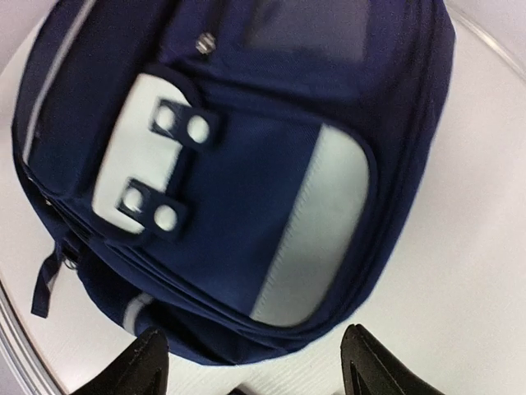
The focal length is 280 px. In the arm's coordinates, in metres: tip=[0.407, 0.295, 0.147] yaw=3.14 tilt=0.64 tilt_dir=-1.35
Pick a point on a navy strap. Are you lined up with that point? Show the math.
Navy strap: at (50, 267)
Where the gripper would land if it went straight down: (288, 282)
Offset right in the image ≈ -0.297 m
Offset up in the image ≈ -0.004 m
Image right, in the arm's axes = (cos(yaw), sin(yaw)) = (cos(3.14), sin(3.14)) = (-1.000, 0.002)
Image up, in the arm's axes = (-sin(yaw), cos(yaw)) = (-0.002, -1.000)
Move = offset right * image right + offset up * image up = -0.297 * (-1.000, 0.002) + (-0.004) * (-0.002, -1.000) = (0.297, 0.003) m
Goal = tip + move = (0.407, 0.295) + (0.297, 0.003) = (0.704, 0.298) m
Length of the move = sqrt(0.297^2 + 0.003^2) = 0.297 m
Lined up (within 0.02 m)? 0.297 >= 0.02, so no
